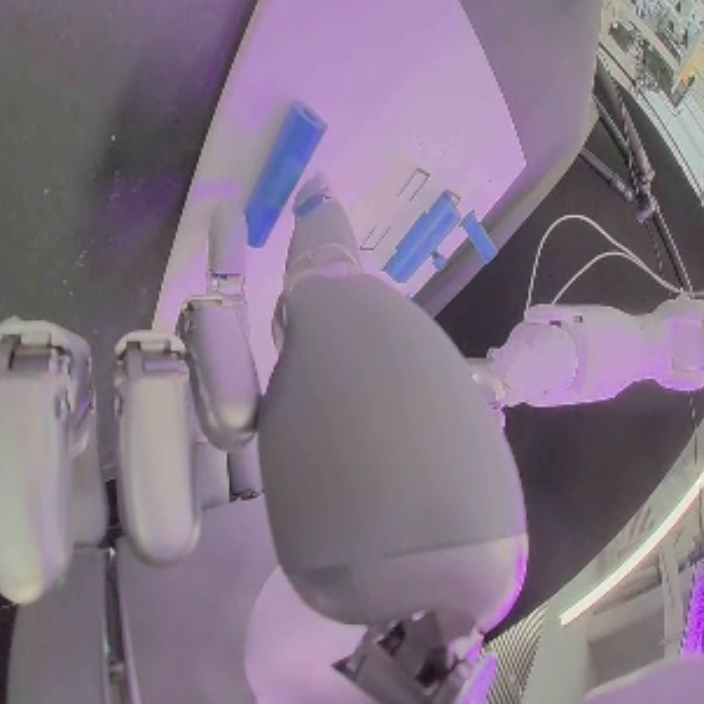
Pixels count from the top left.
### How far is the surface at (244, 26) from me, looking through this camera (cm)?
Somewhere near 7.0 centimeters.

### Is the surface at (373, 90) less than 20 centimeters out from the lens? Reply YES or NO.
YES.

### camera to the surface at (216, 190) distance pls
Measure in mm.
I'd estimate 106 millimeters.

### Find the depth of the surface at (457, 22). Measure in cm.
The surface at (457, 22) sits about 11.4 centimeters away.

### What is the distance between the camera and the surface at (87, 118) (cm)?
It's 5.7 centimeters away.

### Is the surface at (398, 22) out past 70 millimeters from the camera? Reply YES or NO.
YES.

